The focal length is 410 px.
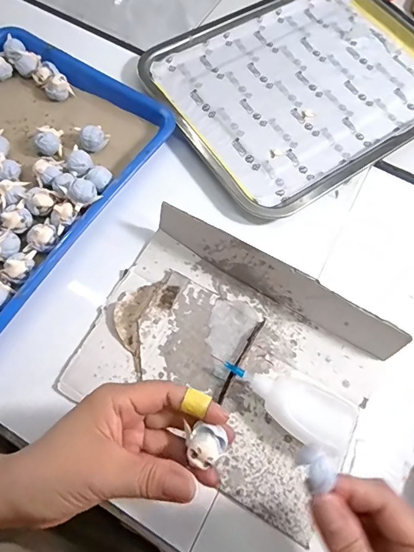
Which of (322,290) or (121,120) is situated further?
(121,120)

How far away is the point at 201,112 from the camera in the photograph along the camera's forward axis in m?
0.44

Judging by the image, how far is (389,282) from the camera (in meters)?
0.40

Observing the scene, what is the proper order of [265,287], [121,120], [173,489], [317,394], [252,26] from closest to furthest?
[173,489]
[317,394]
[265,287]
[121,120]
[252,26]

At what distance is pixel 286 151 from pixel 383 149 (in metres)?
0.10

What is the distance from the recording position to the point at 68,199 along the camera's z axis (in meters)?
0.36

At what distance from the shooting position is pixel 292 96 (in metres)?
0.45

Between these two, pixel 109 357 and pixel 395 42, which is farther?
pixel 395 42

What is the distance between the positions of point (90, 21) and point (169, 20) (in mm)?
101

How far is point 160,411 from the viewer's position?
0.910 ft

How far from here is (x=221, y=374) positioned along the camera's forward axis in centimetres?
35.0

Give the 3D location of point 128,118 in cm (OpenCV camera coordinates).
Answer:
(-8.7, -17.3, 42.5)

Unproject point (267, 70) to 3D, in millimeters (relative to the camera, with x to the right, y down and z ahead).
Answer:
(72, -247, 463)

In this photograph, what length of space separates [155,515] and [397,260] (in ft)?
1.01

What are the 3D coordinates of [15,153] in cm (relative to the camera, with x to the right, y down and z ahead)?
(-20.0, -12.8, 40.6)

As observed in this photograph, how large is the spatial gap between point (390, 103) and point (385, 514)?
1.359 ft

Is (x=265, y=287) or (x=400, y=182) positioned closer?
(x=265, y=287)

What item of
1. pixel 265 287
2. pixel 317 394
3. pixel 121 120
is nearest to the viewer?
pixel 317 394

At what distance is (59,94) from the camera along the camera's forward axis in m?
0.42

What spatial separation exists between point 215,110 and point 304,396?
12.04 inches

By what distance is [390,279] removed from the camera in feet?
1.30

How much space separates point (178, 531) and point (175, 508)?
0.048ft

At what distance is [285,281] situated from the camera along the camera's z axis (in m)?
0.35
